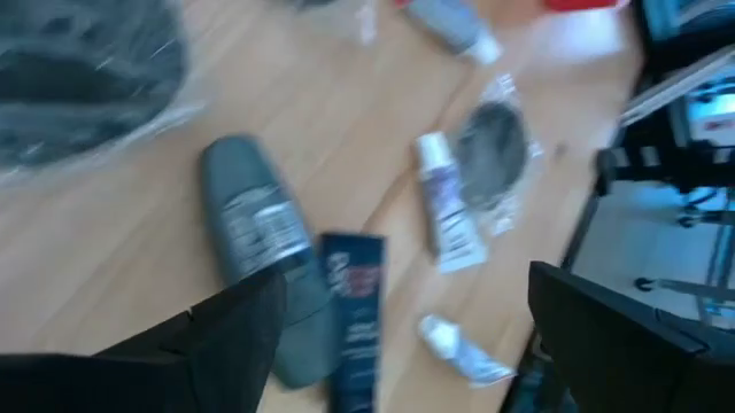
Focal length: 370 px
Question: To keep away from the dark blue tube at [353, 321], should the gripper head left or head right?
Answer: right

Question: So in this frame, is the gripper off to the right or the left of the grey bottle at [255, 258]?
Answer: right

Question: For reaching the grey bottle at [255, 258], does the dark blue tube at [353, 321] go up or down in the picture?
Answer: up

